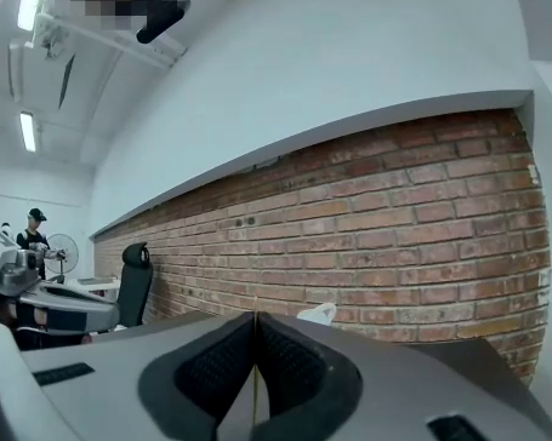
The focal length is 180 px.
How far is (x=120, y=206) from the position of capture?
136.8 cm

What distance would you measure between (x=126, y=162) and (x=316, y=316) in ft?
6.625

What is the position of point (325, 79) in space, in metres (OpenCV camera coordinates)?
(0.166, -0.452, 0.500)

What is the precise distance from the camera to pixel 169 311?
101.8 centimetres

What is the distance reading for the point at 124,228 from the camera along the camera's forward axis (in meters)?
1.629

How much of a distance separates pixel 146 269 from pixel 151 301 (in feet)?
1.266

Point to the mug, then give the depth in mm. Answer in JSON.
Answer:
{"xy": [317, 314], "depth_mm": 327}

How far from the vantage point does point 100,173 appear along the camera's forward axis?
231.0 centimetres

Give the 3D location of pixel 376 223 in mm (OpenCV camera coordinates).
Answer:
(306, 9, 526)

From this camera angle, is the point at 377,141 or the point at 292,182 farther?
the point at 292,182

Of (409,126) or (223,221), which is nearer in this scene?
(409,126)

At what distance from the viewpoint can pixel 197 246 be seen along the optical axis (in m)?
0.925

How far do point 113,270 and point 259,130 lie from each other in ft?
8.216

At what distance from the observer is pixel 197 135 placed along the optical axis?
2.673 ft

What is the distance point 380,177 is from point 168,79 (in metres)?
1.806

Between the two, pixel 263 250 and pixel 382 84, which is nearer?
pixel 382 84

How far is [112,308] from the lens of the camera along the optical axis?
0.139 m

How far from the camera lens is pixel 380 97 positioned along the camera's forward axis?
0.417 metres

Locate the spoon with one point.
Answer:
(256, 388)
